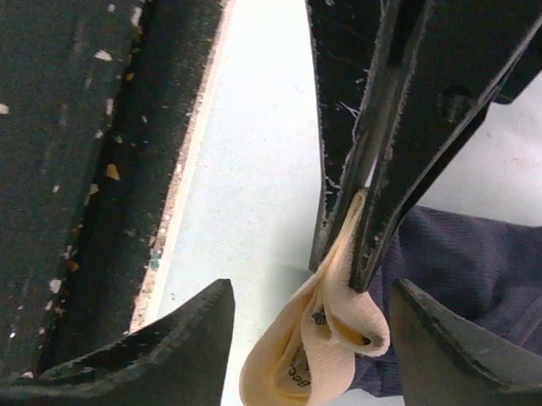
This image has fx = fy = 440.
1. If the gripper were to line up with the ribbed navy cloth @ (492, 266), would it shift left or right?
right
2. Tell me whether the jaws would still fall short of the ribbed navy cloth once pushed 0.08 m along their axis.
no
